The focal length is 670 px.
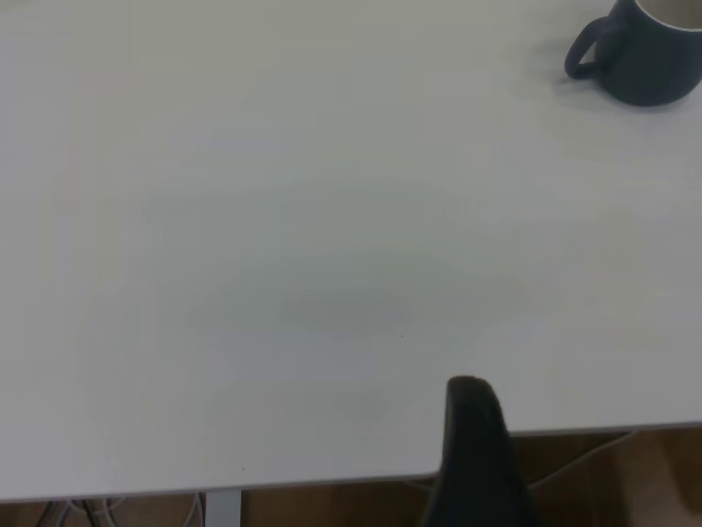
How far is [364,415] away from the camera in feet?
1.534

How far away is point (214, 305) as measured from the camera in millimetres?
502

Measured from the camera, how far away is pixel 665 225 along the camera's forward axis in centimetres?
53.0

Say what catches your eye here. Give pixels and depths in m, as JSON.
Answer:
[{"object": "grey cup", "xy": [642, 49], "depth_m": 0.521}]

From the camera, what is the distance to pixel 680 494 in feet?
4.111

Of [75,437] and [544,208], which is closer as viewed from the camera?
[75,437]

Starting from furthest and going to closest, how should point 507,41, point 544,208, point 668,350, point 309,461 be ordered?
point 507,41, point 544,208, point 668,350, point 309,461

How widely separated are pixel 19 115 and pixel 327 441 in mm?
382

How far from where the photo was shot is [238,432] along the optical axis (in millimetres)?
463

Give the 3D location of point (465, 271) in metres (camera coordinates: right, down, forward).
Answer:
(0.082, 0.000, 0.513)

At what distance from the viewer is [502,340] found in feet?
1.608

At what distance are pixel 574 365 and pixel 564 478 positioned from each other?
87.3 cm

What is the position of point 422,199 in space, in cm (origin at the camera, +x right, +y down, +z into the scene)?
(5.2, -5.8, 54.1)

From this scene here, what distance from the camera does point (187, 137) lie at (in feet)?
1.856

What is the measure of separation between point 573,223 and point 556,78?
14.5 cm

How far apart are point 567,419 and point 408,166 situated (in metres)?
0.233

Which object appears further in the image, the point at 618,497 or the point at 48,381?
the point at 618,497

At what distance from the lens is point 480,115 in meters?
0.575
